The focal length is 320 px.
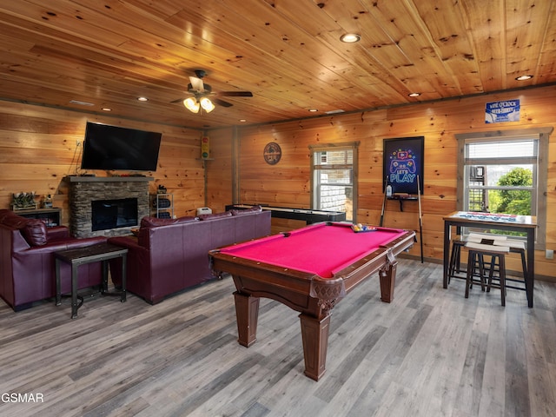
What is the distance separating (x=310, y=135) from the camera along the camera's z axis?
6.22 metres

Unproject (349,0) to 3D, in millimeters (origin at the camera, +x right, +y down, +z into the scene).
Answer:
(488, -1417, 2172)

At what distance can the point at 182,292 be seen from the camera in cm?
369

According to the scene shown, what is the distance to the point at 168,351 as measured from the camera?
2.47m

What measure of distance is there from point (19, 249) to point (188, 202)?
4.62m

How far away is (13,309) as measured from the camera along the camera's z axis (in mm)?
3146

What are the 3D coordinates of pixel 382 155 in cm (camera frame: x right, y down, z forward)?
(177, -91, 540)

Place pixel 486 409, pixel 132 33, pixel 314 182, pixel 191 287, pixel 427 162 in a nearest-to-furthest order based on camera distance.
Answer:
pixel 486 409 < pixel 132 33 < pixel 191 287 < pixel 427 162 < pixel 314 182

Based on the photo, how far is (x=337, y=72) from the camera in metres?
3.66

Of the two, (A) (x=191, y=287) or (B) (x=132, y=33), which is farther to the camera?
(A) (x=191, y=287)

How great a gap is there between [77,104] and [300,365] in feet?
17.9

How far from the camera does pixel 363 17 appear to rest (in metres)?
2.40

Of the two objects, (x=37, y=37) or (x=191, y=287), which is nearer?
(x=37, y=37)

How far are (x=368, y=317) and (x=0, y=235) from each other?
153 inches

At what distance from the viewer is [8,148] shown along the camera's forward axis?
16.5 feet

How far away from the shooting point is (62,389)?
6.59 ft

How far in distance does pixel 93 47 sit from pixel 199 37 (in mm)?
1061

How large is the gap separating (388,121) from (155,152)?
448cm

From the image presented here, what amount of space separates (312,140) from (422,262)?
2957mm

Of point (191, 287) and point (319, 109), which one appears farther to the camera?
point (319, 109)

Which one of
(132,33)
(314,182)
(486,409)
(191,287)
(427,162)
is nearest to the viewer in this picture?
(486,409)

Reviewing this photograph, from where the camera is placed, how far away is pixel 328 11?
232 centimetres

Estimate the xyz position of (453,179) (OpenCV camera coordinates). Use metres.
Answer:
(2.63, -0.44, 4.80)
